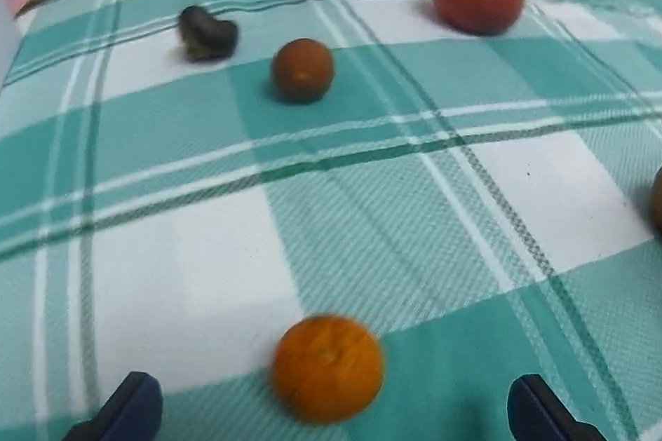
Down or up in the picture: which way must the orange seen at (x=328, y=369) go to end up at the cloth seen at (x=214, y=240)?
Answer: up
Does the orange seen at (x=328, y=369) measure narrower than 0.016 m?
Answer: no
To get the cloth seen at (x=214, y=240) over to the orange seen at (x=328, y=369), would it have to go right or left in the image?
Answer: right
